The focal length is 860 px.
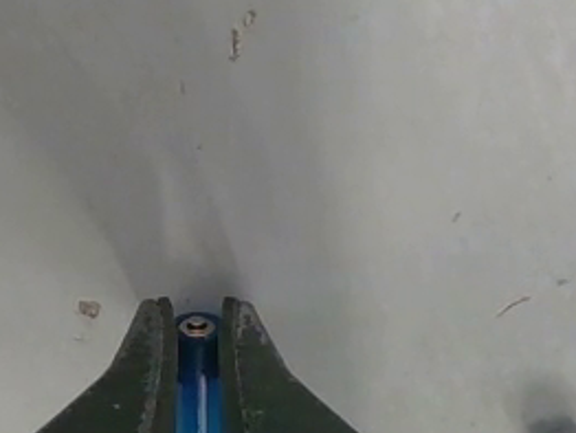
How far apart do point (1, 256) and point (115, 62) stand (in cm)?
4.4

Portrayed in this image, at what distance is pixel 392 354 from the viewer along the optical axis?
0.151 m

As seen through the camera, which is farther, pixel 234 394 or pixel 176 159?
pixel 176 159

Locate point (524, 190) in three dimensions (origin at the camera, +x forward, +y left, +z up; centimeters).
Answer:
(13.7, -3.6, 0.4)

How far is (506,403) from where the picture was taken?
151 millimetres

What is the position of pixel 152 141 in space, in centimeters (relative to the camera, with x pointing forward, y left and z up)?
(14.2, 2.3, 1.2)

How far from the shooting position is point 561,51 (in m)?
0.128

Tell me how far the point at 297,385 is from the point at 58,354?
0.240 ft

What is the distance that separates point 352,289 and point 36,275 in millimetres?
58

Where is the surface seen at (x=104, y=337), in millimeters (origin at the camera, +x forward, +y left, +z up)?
(158, 34, -23)

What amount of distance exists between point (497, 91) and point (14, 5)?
7.7 cm

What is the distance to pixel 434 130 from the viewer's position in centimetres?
13.5

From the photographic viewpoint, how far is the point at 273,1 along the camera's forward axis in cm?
13.1

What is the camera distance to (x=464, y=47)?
13.0 centimetres

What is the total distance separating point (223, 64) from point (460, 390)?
2.72 inches

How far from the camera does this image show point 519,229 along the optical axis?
0.456ft

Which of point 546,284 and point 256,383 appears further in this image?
point 546,284

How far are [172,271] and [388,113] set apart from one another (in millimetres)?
47

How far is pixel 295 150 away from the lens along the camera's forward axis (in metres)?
0.139

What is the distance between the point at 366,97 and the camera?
134mm
